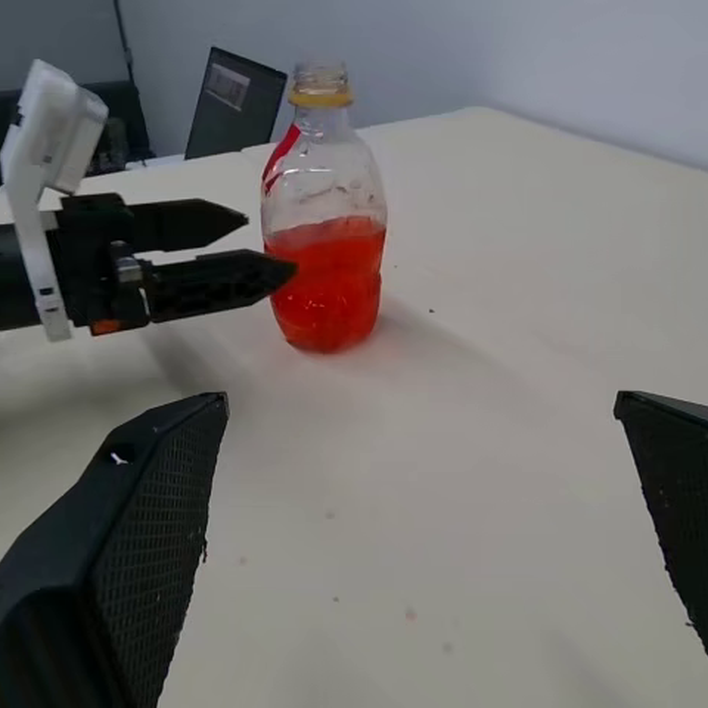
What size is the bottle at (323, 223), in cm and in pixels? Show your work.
Physical size ≈ 15.2 cm
Edges: (323, 64), (323, 351)
Size in the image = 351 − 64 = 287 px
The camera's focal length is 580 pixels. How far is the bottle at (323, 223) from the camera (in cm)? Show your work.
Depth = focal length × physical size ÷ size in the image = 580 × 15.2 ÷ 287 = 30.7 cm
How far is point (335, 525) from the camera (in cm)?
25.1
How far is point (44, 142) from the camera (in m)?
0.230
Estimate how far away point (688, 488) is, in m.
0.082
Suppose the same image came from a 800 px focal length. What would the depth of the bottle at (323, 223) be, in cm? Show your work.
Depth = focal length × physical size ÷ size in the image = 800 × 15.2 ÷ 287 = 42.4 cm
